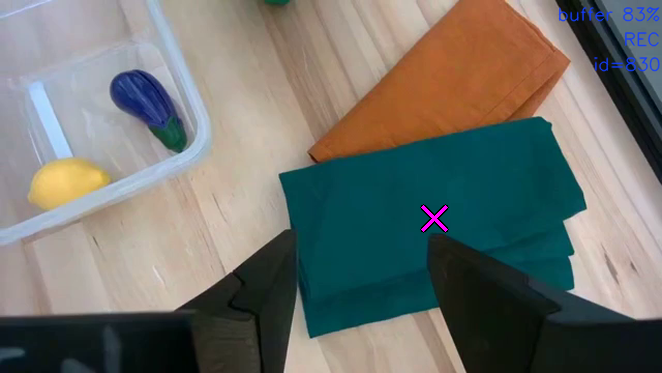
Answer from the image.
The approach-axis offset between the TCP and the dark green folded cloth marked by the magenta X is 6.0 inches.
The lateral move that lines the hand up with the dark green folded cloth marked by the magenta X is 3.0 inches right.
